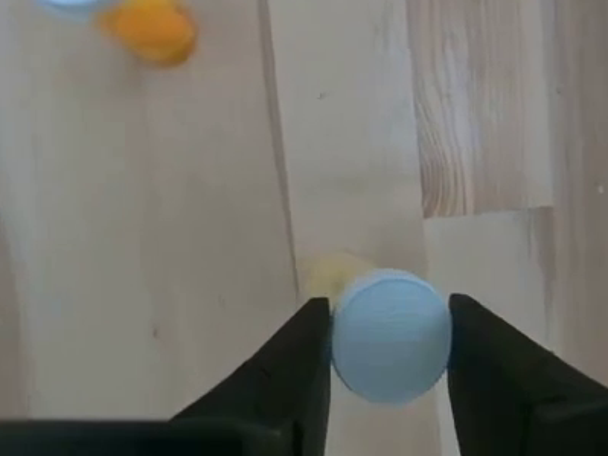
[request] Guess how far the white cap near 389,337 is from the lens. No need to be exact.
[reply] 4 inches
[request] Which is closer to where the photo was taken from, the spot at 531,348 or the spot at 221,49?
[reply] the spot at 531,348
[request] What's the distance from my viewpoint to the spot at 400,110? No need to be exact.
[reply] 6 inches
